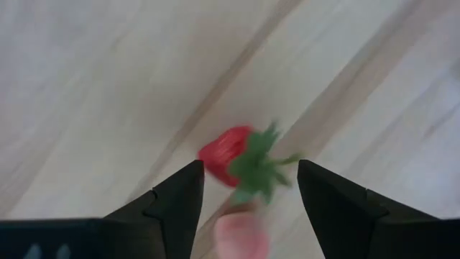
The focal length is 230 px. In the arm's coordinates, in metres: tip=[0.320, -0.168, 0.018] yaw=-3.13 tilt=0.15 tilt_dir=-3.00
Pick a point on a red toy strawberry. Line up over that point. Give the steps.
Red toy strawberry: pixel (234, 155)
Spot straight below the gripper: (245, 156)
Error right in the picture ~ -0.007 m
Error up in the picture ~ 0.002 m
Picture right, in the arm's axes = (cos(yaw), sin(yaw)) = (cos(-3.13), sin(-3.13)) = (-1.000, -0.012)
Picture up, in the arm's axes = (-sin(yaw), cos(yaw)) = (0.012, -1.000)
Move = error right * picture right + error up * picture up = -0.007 * (-1.000, -0.012) + 0.002 * (0.012, -1.000) = (0.007, -0.002) m
New position = tip + move = (0.320, -0.168) + (0.007, -0.002) = (0.327, -0.170) m
Distance to move = sqrt(0.007**2 + (-0.002)**2) = 0.007 m
Lined up already (within 0.02 m)? 0.007 < 0.02, so yes
